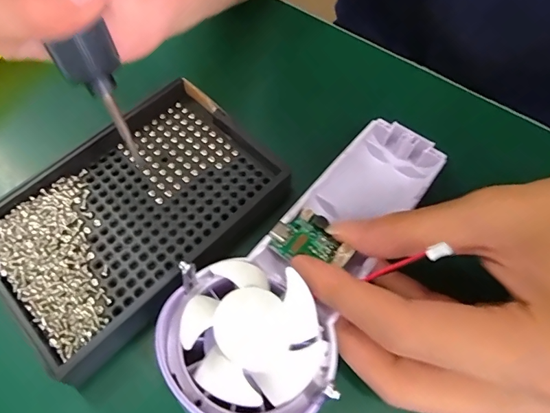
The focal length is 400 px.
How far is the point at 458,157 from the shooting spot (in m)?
0.27

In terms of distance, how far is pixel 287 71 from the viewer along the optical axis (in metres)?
0.32

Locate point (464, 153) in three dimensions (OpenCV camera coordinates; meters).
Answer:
(0.121, -0.035, 0.273)

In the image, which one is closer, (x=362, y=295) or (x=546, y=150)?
(x=362, y=295)

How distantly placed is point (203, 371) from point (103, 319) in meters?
0.06

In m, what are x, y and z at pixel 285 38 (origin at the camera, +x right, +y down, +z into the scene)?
(0.007, -0.131, 0.308)

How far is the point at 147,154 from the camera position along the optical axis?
0.688 feet

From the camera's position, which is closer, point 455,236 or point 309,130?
point 455,236

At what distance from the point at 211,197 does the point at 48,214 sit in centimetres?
8.0

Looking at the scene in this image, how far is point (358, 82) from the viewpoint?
1.013ft

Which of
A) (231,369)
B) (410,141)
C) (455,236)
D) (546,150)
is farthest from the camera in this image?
(546,150)

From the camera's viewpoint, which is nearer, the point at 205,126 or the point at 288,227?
the point at 288,227

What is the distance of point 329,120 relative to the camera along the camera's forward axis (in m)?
0.32

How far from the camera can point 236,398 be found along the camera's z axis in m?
0.12

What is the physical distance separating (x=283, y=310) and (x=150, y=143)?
12.2 centimetres

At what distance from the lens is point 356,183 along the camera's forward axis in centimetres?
21.7

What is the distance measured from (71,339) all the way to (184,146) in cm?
10.8

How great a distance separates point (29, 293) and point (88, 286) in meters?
0.03

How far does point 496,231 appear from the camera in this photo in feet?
0.48

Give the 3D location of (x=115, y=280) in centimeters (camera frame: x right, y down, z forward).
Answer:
(-7.3, 3.4, 17.7)

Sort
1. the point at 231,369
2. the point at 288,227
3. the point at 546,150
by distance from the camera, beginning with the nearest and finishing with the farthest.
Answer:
the point at 231,369, the point at 288,227, the point at 546,150

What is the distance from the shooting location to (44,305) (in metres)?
0.17

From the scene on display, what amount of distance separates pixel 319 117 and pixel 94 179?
0.18 metres
